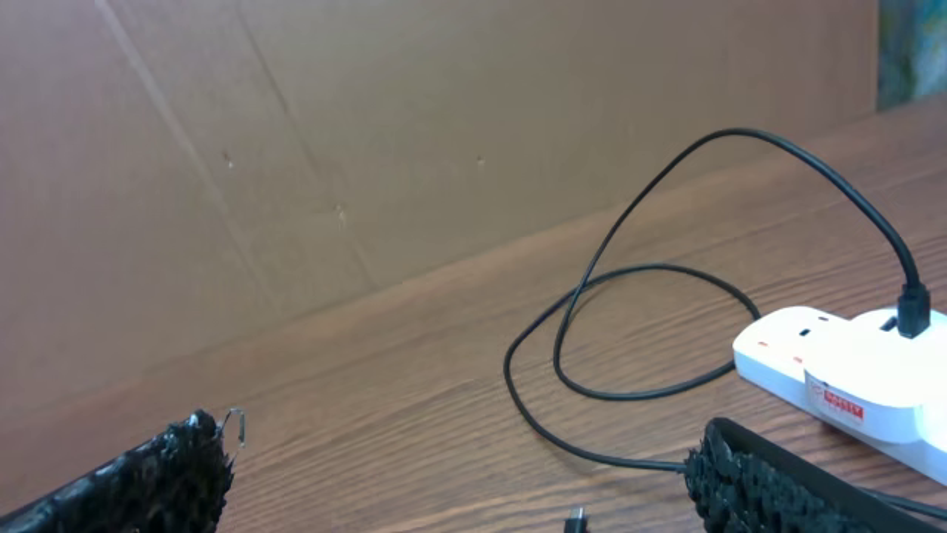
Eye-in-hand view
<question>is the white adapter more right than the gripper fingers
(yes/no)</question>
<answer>Yes.</answer>
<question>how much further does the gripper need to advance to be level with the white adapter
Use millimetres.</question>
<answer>113 mm.</answer>
